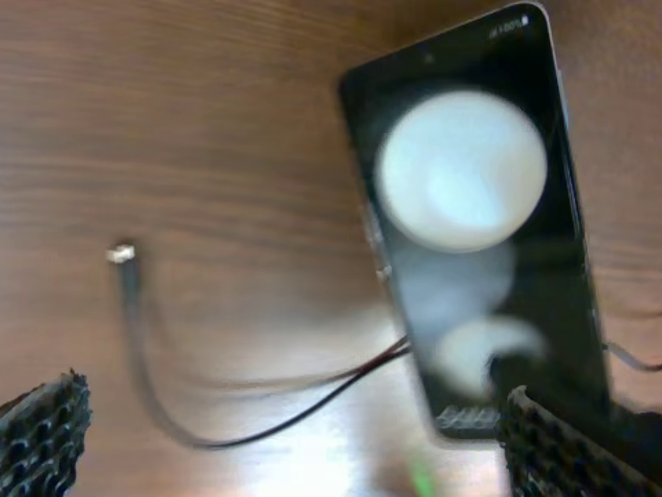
For the point at 258,366 versus the point at 444,86, the deeper object is the point at 258,366.
From the lens, the point at 442,98 is about six inches away.
Going straight from the point at 32,130 to the point at 99,170 covers one inch.
Comparing the point at 99,170 and the point at 268,377, the smaller distance from the camera belongs to the point at 99,170.
As the crow flies, the point at 235,131 to the point at 268,377 is six inches.
The point at 235,131 appears at a camera distance of eight inches.
